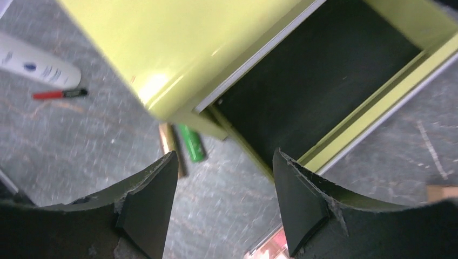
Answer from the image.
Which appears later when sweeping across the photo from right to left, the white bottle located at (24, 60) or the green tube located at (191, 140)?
the white bottle

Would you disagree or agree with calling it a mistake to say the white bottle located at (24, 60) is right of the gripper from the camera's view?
agree

